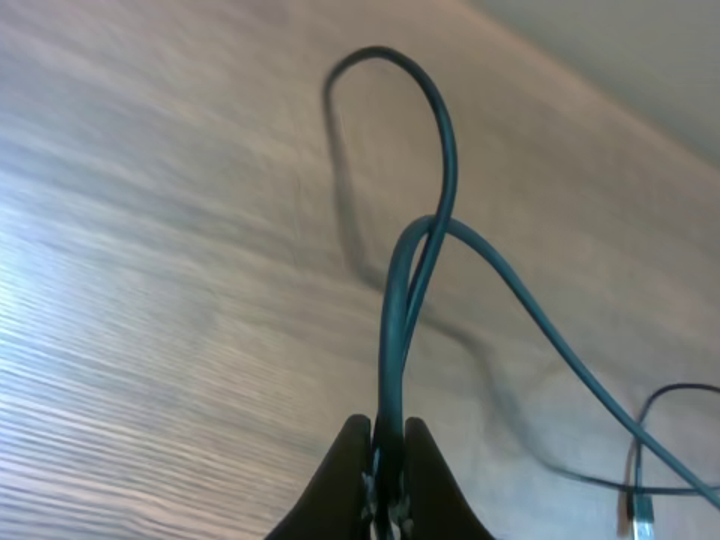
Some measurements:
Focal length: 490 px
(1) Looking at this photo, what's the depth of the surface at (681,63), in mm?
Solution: 361 mm.
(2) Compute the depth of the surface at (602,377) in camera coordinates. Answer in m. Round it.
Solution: 0.32 m.
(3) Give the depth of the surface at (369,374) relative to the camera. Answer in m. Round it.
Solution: 0.26 m.
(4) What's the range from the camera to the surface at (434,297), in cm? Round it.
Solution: 29 cm.
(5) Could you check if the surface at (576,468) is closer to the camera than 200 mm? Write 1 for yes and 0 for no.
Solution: 0
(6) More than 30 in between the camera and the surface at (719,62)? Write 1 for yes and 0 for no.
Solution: 0
